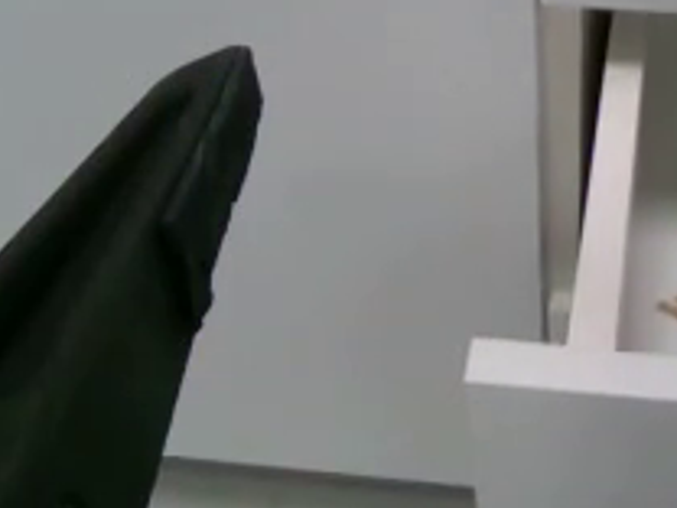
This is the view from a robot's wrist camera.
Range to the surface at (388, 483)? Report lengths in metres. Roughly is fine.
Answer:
Approx. 0.87 m
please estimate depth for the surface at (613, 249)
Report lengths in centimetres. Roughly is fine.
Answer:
Approx. 42 cm
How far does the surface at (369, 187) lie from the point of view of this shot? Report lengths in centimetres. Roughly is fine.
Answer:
Approx. 57 cm
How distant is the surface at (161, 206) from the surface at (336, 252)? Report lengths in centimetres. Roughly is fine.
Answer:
Approx. 51 cm
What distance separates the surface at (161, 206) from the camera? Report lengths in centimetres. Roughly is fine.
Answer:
Approx. 11 cm
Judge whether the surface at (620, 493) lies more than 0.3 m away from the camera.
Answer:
Yes
